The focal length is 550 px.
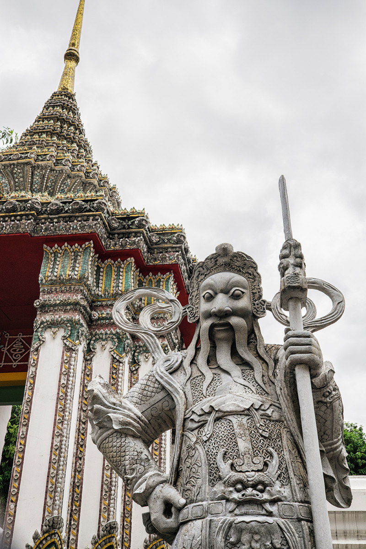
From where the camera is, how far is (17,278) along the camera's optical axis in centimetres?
889

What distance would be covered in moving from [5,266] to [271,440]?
6.26 meters

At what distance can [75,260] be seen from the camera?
25.8 ft

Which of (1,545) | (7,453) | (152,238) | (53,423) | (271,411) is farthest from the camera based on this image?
(7,453)

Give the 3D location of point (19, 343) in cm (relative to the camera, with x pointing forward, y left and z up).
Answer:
(1017, 302, -128)

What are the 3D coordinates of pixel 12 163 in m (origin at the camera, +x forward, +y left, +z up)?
(9.88, 3.07, 2.00)

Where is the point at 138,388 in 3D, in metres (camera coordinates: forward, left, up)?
(3.84, 0.31, -0.80)

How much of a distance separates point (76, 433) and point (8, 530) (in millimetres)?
1299

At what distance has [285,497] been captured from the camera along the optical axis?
3.15m

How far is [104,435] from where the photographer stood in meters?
3.62

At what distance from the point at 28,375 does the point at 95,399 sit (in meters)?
3.57

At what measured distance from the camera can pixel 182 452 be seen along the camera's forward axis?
352 cm

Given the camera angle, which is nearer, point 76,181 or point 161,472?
point 161,472

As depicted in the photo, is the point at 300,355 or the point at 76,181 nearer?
the point at 300,355

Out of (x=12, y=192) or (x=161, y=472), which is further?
(x=12, y=192)

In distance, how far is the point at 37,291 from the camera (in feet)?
30.2

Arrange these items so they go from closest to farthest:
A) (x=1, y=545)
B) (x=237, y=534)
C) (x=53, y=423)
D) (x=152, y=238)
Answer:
(x=1, y=545) < (x=237, y=534) < (x=53, y=423) < (x=152, y=238)

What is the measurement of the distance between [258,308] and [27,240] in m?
4.89

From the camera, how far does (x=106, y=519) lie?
6324mm

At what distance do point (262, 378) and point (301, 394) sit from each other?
1.68ft

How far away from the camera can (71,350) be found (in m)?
7.18

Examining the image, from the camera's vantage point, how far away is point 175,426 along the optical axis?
377cm

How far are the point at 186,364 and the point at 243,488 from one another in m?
1.06
